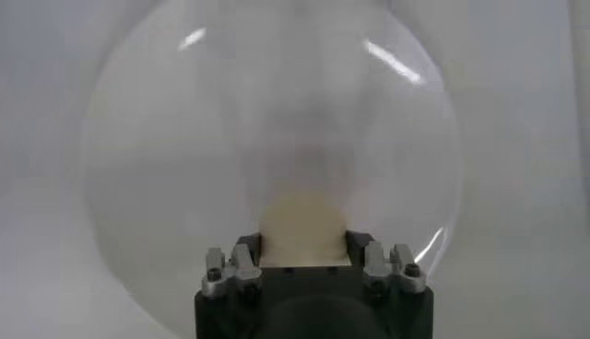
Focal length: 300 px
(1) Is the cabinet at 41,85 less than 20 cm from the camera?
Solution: No cabinet in this image
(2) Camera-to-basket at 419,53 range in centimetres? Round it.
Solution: No basket in this image
